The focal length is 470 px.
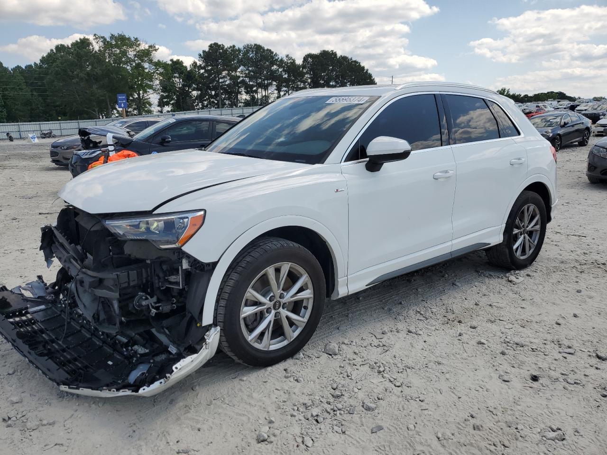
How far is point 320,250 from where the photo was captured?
134 inches

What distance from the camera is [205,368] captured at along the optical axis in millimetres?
3242

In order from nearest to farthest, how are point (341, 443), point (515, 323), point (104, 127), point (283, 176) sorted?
point (341, 443)
point (283, 176)
point (515, 323)
point (104, 127)

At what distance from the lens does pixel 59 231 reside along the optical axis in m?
3.38

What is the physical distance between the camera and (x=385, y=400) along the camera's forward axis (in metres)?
2.89

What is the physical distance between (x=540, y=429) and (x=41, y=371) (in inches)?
113

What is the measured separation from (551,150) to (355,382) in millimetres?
3668

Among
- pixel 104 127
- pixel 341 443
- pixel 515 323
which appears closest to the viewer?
pixel 341 443

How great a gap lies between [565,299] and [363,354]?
7.31 feet

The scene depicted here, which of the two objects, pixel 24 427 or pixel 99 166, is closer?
pixel 24 427

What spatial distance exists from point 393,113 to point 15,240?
543 centimetres

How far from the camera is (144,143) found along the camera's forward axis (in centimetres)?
947

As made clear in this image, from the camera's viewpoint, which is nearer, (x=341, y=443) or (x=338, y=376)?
(x=341, y=443)

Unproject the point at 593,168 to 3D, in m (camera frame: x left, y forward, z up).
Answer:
(-6.39, 10.25, 1.30)

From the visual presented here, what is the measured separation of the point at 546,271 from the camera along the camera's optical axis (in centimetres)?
506

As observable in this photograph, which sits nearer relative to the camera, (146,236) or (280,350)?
(146,236)

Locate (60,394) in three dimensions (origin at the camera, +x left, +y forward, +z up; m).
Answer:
(1.54, 2.96, -1.06)

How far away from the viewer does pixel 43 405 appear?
286cm

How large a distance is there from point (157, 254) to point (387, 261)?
1.80 m

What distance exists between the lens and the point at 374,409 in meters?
2.80

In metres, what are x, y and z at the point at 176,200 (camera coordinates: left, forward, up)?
(0.74, 2.71, 0.16)

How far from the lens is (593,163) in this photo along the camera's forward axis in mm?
10227

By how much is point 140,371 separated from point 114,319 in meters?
0.42
